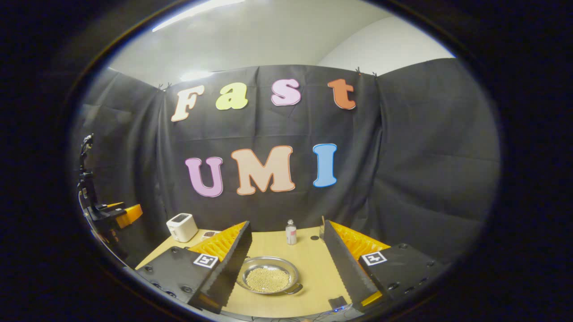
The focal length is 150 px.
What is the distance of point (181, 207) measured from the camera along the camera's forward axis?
826 mm

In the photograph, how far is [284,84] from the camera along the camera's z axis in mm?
831

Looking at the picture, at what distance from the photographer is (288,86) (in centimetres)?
84.1

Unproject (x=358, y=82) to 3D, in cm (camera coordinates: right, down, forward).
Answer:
(55.9, -73.0, 84.2)

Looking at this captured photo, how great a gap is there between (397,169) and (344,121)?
513 millimetres

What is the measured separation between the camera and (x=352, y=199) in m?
0.928

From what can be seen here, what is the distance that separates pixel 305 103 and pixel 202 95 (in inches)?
29.04

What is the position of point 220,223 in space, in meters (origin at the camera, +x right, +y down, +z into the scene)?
(-0.484, 0.483, 0.870)

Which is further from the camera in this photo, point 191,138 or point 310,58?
point 310,58

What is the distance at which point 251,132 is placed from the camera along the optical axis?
32.74 inches

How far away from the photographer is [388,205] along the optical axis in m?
0.752

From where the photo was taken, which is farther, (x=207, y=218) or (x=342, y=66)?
(x=342, y=66)

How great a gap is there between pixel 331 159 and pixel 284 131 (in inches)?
14.02

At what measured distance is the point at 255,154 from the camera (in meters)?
0.849

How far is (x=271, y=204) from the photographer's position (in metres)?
0.887

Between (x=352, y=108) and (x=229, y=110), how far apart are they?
84.0 cm

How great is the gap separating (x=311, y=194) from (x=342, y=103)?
0.733 meters

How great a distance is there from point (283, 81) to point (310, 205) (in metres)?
0.986

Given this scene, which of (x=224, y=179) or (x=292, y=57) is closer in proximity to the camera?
(x=224, y=179)

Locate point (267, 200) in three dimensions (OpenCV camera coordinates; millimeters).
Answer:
(-122, 259, 882)

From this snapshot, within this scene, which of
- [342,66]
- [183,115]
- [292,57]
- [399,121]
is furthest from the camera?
[292,57]

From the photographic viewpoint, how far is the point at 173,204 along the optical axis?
0.802 m

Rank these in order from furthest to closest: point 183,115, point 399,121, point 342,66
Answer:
point 342,66
point 183,115
point 399,121
